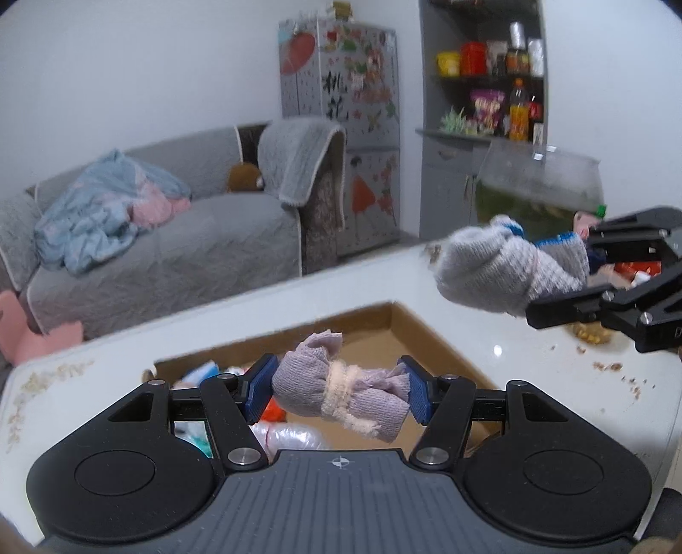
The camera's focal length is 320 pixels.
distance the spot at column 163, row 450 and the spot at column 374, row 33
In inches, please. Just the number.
65.9
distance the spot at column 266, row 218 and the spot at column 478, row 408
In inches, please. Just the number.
44.4
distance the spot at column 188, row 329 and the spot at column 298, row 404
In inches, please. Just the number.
14.5
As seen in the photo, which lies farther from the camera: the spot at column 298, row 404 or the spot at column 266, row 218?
spot at column 266, row 218
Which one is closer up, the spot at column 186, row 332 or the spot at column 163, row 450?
spot at column 163, row 450
